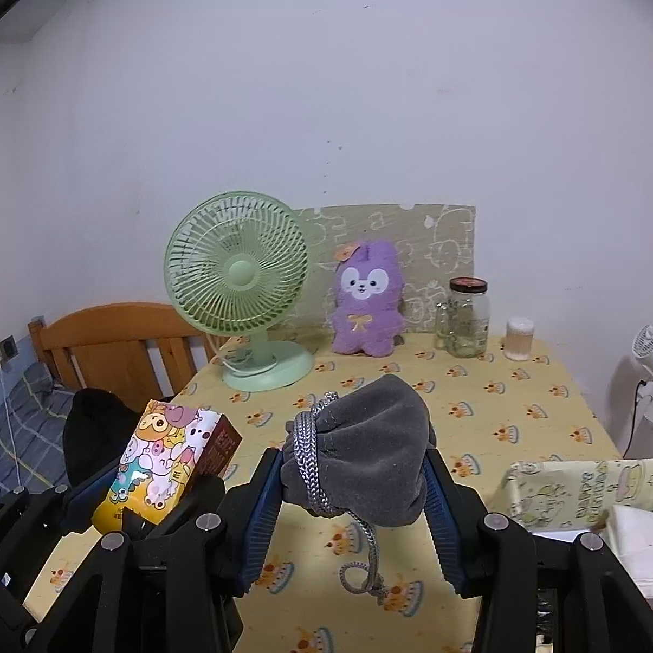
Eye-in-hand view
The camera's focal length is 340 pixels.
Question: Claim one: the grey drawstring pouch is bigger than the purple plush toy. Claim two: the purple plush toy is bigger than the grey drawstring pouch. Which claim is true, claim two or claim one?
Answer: Claim two.

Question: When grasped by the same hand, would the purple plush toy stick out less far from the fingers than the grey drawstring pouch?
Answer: No.

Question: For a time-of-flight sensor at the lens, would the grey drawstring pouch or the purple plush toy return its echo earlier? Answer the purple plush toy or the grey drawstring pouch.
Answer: The grey drawstring pouch.

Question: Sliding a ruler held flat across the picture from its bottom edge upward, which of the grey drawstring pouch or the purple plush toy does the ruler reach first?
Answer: The grey drawstring pouch.

